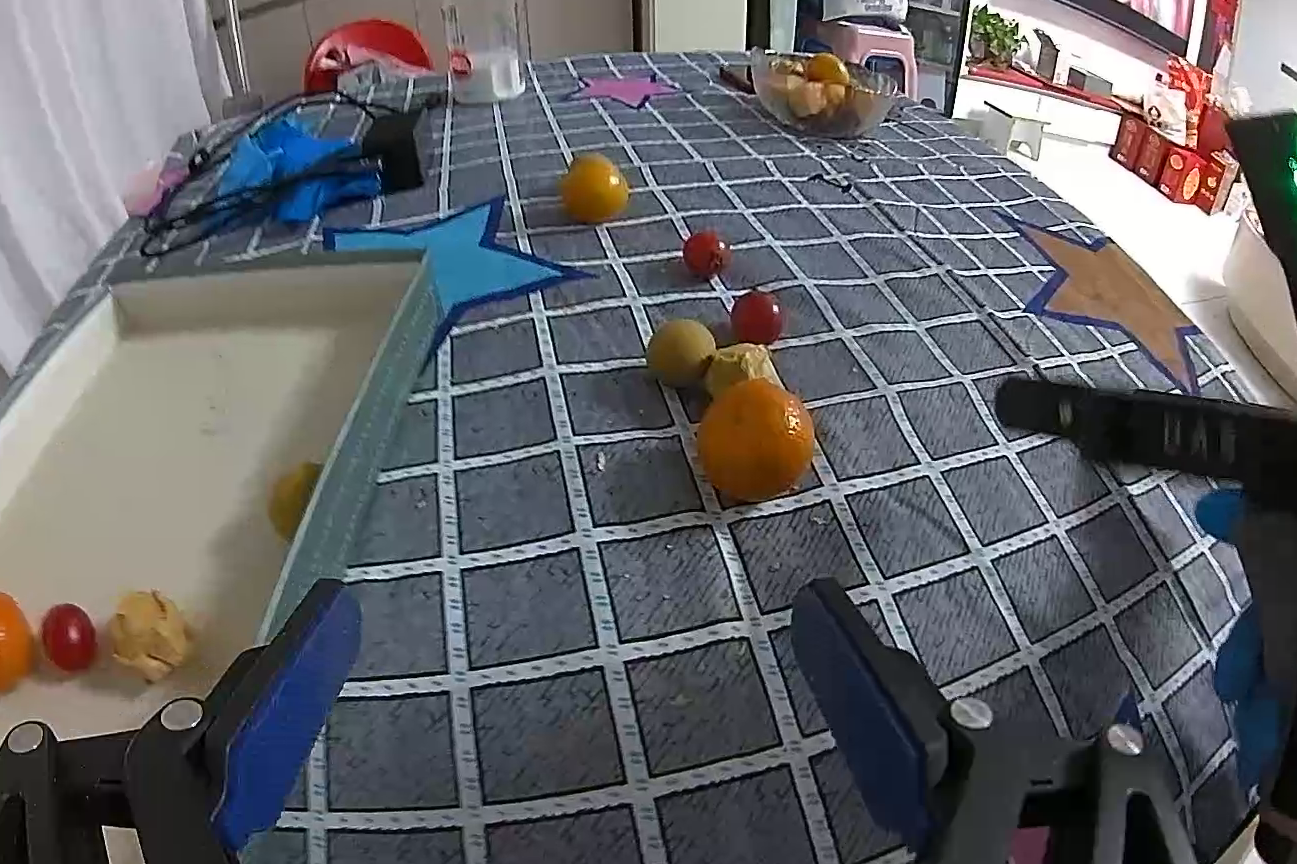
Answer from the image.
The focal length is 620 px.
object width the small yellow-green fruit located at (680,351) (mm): 24
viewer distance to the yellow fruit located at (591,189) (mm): 308
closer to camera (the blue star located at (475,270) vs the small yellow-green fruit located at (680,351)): small yellow-green fruit
